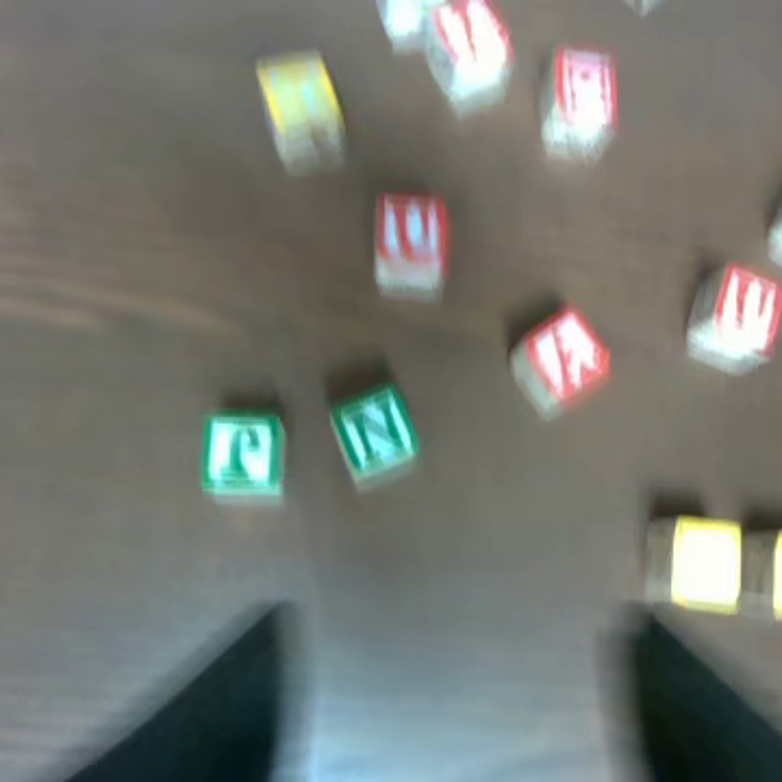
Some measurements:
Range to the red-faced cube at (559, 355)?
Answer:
30.9 cm.
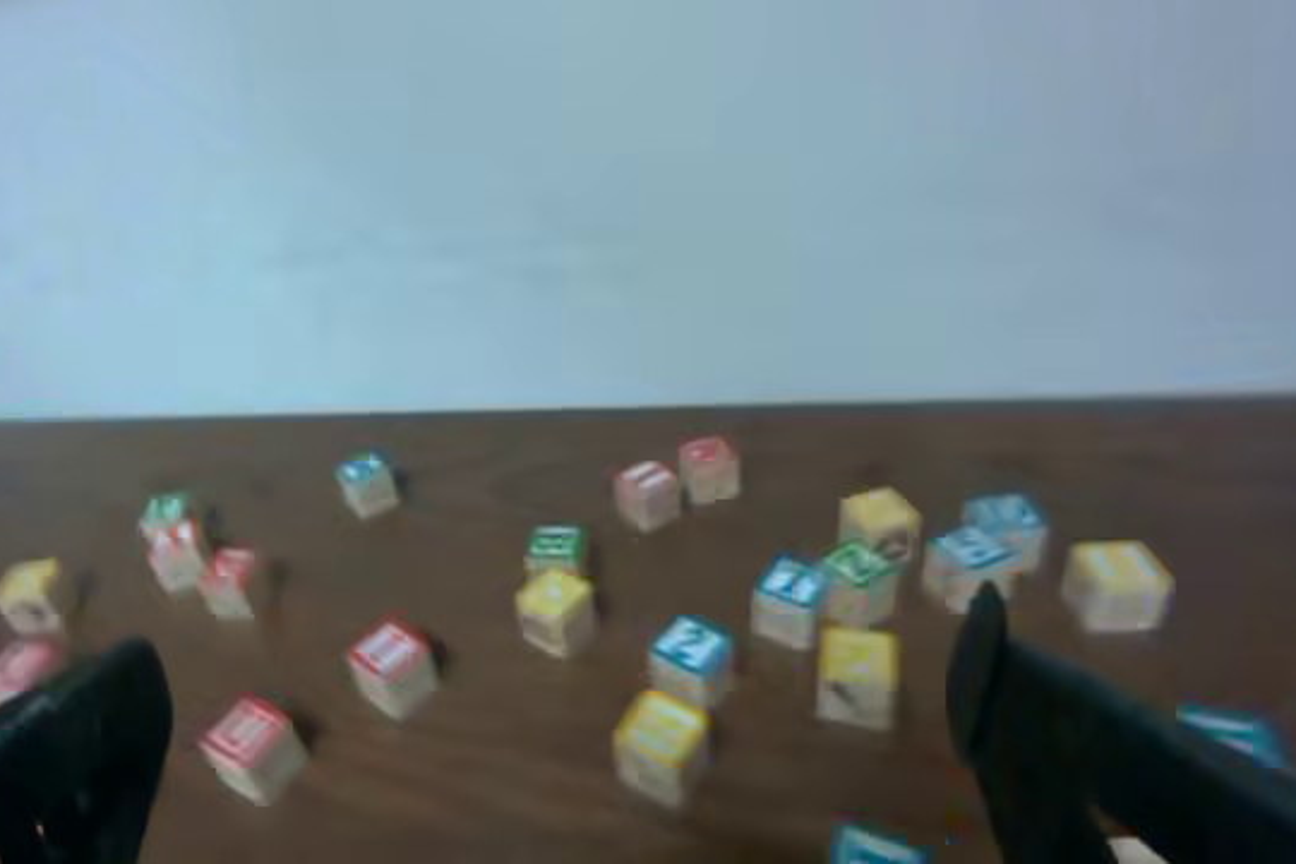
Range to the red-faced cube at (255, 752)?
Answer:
35.4 cm.
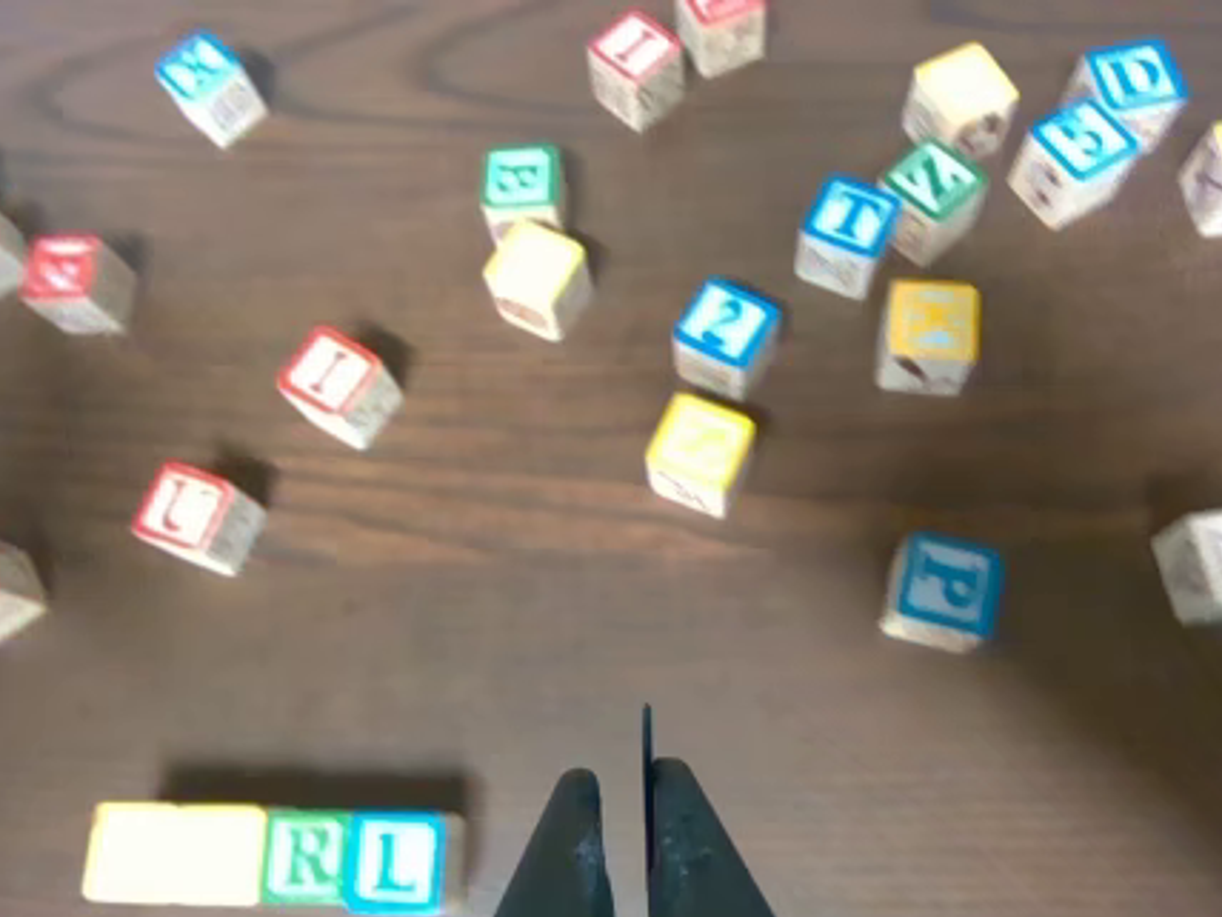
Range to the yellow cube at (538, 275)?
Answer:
36.1 cm.
